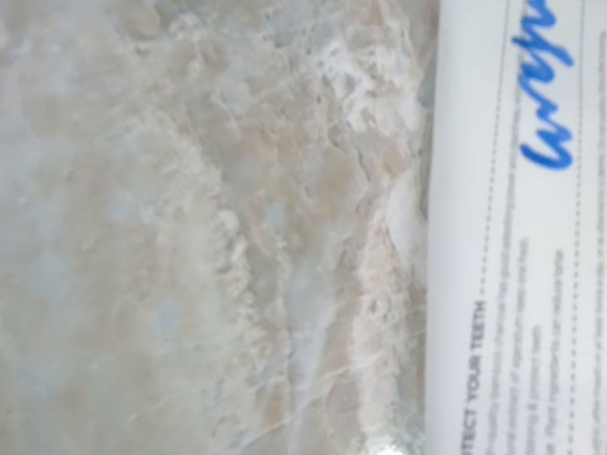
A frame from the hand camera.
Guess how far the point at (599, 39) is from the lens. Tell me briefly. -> The point at (599, 39) lies at roughly 4.2 in from the camera.
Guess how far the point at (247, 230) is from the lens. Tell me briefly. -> The point at (247, 230) lies at roughly 4.9 in from the camera.
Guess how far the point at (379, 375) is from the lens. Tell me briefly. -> The point at (379, 375) lies at roughly 4.2 in from the camera.
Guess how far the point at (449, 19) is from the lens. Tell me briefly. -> The point at (449, 19) lies at roughly 4.7 in from the camera.
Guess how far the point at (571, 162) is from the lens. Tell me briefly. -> The point at (571, 162) lies at roughly 3.9 in from the camera.
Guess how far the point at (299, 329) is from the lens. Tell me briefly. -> The point at (299, 329) lies at roughly 4.5 in from the camera.
